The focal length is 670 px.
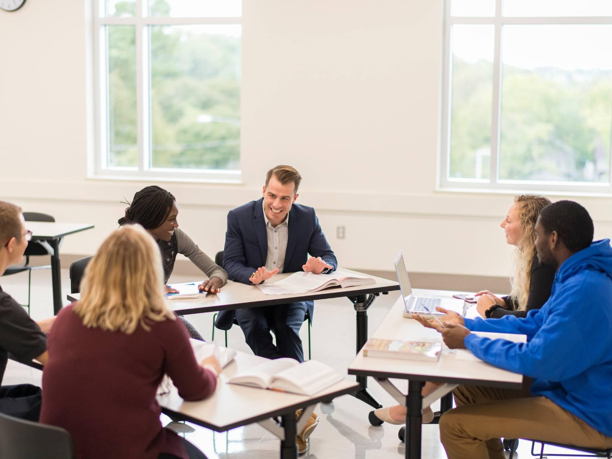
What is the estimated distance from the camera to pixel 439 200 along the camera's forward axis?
20.0 ft

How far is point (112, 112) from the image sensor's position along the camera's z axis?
7021 millimetres

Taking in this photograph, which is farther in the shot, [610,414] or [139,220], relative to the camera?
[139,220]

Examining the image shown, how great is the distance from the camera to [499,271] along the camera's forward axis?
20.0ft

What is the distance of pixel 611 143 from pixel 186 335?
17.2 feet

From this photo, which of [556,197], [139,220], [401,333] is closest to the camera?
[401,333]

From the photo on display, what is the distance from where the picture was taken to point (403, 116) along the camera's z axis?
6.15 meters

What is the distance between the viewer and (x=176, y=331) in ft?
5.78

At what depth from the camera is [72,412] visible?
5.67ft

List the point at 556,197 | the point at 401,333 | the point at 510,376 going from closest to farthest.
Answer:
the point at 510,376
the point at 401,333
the point at 556,197

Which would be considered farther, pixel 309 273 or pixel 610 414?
pixel 309 273

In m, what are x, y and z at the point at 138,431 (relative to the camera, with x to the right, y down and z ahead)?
(-0.43, 0.52, 1.74)

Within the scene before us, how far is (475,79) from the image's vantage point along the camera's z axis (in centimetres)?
618

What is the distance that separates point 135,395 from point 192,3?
18.8 ft

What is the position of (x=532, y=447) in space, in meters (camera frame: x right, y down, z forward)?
(0.94, 0.91, 2.80)

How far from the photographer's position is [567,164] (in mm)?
6126

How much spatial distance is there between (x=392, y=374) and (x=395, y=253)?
14.0ft

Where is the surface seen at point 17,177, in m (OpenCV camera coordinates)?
(-3.02, -0.54, 7.05)

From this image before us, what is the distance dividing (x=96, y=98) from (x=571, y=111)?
463 centimetres

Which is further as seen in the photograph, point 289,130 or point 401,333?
point 289,130

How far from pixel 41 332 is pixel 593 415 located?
174 cm

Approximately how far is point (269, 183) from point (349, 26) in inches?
125

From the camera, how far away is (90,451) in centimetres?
173
